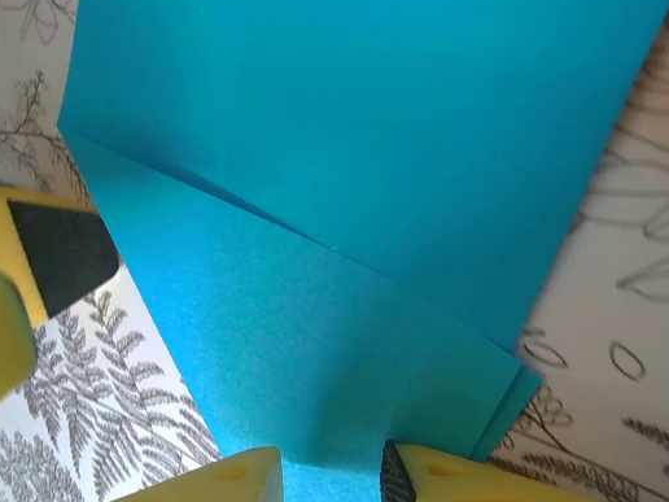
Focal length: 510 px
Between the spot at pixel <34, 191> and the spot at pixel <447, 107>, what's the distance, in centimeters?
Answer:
10.9
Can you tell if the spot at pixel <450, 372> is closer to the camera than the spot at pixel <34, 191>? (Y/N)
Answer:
Y
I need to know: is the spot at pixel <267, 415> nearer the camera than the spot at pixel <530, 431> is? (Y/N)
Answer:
N
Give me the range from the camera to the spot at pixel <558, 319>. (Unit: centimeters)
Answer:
7.1
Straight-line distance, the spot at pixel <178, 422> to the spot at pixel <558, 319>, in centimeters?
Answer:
9.7
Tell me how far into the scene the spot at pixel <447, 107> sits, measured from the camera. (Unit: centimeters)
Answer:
7.0
